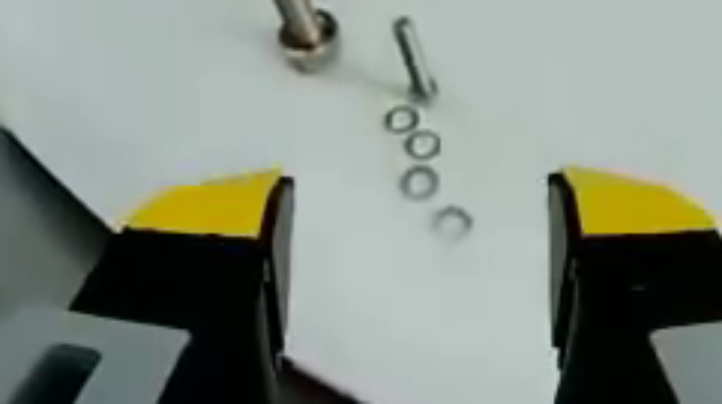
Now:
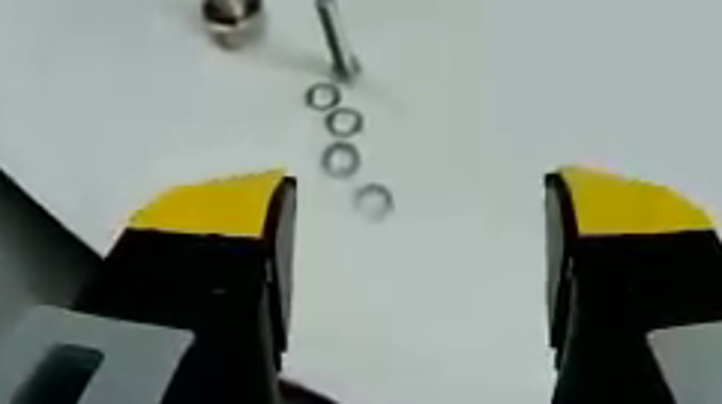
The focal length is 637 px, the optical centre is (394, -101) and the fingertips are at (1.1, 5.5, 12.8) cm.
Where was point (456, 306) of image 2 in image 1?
[530, 326]
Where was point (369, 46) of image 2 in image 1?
[445, 69]
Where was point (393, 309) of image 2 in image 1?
[467, 330]
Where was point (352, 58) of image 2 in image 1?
[430, 80]
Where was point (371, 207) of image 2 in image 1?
[449, 230]
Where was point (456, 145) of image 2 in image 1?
[534, 164]
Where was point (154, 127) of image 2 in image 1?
[230, 153]
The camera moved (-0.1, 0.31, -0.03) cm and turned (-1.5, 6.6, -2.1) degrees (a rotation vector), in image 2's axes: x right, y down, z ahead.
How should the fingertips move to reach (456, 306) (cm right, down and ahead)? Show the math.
In image 1: (530, 326)
Lens distortion: too large to triangulate
Depth ≈ 22.5 cm
Right of the camera ≈ 2.6 cm
Down from the camera ≈ 17.0 cm
Offset = (right, down, depth) - fingertips = (2.6, 17.0, 22.5) - (1.1, 5.5, 12.8) = (1.5, 11.5, 9.7) cm
Between the fingers? no
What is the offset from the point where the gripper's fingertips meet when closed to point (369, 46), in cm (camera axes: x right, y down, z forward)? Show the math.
In image 1: (445, 69)
Lens distortion: small
Corrected for the turn = (445, 69) rotated by (1.5, -6.6, 2.1) degrees = (366, 51)
Shift in y = 51 - 46 = 5 px, too small to triangulate
Depth ≈ 34.3 cm
Right of the camera ≈ -1.3 cm
Down from the camera ≈ 8.1 cm
Offset = (right, down, depth) - fingertips = (-1.3, 8.1, 34.3) - (1.1, 5.5, 12.8) = (-2.4, 2.6, 21.5) cm
Between the fingers? no
